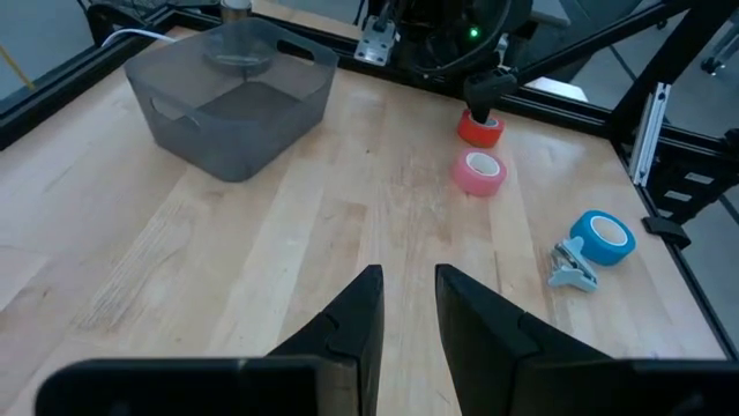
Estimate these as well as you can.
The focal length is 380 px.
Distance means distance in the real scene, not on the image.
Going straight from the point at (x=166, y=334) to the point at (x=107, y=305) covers 5.1 centimeters.
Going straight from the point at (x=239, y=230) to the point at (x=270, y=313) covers 8.9 centimeters.
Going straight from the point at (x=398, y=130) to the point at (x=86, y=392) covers 48.8 centimeters.
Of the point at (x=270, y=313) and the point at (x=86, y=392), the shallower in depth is the point at (x=86, y=392).
